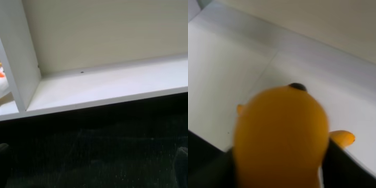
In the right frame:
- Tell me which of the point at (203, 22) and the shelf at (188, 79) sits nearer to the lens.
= shelf at (188, 79)
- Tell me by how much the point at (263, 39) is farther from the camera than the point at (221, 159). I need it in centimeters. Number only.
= 17.2
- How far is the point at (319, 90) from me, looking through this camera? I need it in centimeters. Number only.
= 21.9
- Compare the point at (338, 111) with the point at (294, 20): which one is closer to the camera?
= point at (338, 111)
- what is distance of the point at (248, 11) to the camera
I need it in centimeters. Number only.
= 27.9
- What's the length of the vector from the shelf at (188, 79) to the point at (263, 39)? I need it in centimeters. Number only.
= 12.1
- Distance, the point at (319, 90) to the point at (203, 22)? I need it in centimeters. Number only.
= 22.3
